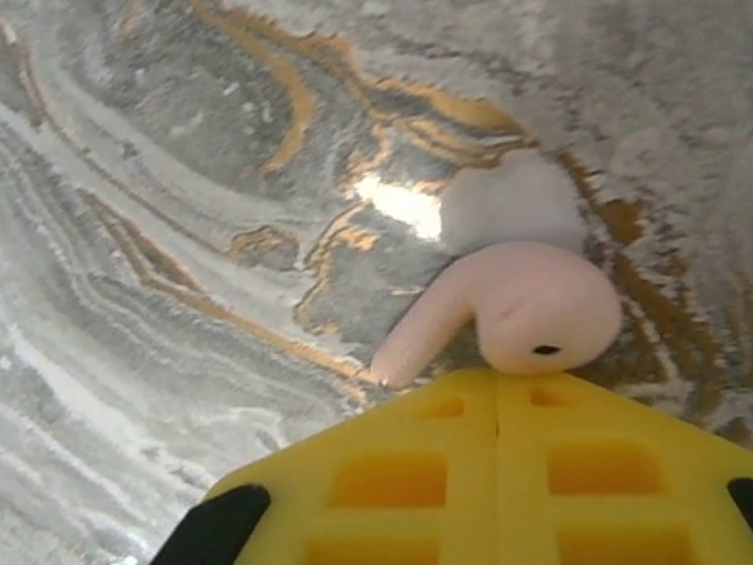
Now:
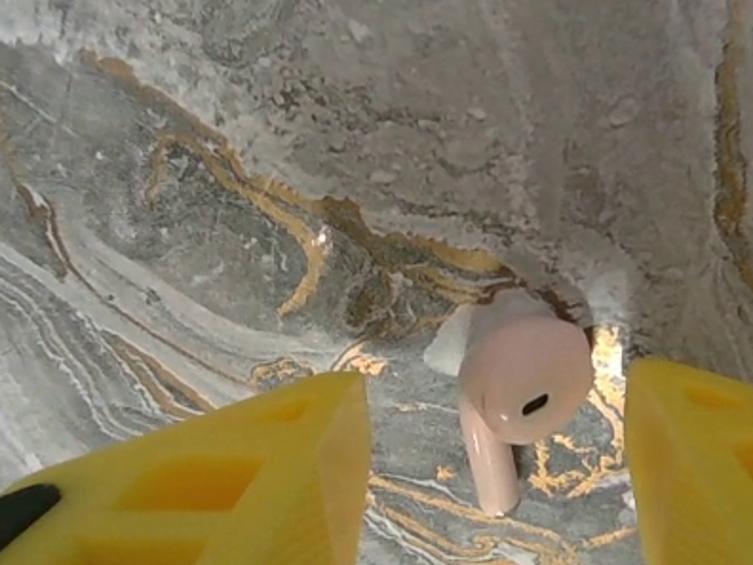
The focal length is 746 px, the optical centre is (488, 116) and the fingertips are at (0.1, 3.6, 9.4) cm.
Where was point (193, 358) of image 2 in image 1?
[172, 223]
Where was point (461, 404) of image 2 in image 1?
[460, 292]
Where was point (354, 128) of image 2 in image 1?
out of view
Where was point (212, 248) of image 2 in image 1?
[190, 94]
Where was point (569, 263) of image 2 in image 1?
[590, 119]
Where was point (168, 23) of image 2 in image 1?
out of view
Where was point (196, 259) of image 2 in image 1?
[174, 107]
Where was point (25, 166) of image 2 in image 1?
out of view
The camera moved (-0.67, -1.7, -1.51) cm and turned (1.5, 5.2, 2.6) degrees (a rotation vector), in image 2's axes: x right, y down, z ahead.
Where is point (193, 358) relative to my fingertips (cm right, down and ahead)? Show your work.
Same point in image 1: (172, 223)
Lens distortion: small
Corrected for the turn = (172, 223) rotated by (-1.5, -5.2, -2.6) degrees = (93, 265)
Shift in x = 93 - 193 = -100 px
Pixels from centre = 93 - 488 = -395 px
Depth = (focal length * move right - pixels from centre * move ahead) / shift = (746 * (-0.67) - (-395) * (-1.51)) / (-100) = (-499.82 - 596.45) / (-100) = -1096.27 / (-100) = 11.0 cm
Right of the camera = (x - centre x) * depth / focal length = (193 - 488) * 11.0 / 746 = -4.3 cm
Down from the camera = (y - centre y) * depth / focal length = (358 - 116) * 11.0 / 746 = 3.6 cm
Offset = (right, down, depth) - fingertips = (-4.3, 3.6, 11.0) - (0.1, 3.6, 9.4) = (-4.4, 0.0, 1.6) cm
Between the fingers? maybe
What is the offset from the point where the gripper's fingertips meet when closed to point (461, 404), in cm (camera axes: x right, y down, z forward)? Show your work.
Same point in image 1: (460, 292)
Lens distortion: small
Corrected for the turn = (460, 292) rotated by (-1.5, -5.2, -2.6) degrees = (400, 317)
Shift in y = 317 - 404 = -87 px
Pixels from centre = 317 - 116 = 201 px
Depth = (focal length * move down - pixels from centre * move ahead) / shift = (746 * (-1.7) - 201 * (-1.51)) / (-87) = (-1268.2 - (-303.51)) / (-87) = -964.69 / (-87) = 11.1 cm
Right of the camera = (x - centre x) * depth / focal length = (461 - 488) * 11.1 / 746 = -0.4 cm
Down from the camera = (y - centre y) * depth / focal length = (404 - 116) * 11.1 / 746 = 4.3 cm
Offset = (right, down, depth) - fingertips = (-0.4, 4.3, 11.1) - (0.1, 3.6, 9.4) = (-0.5, 0.7, 1.7) cm
Between the fingers? maybe
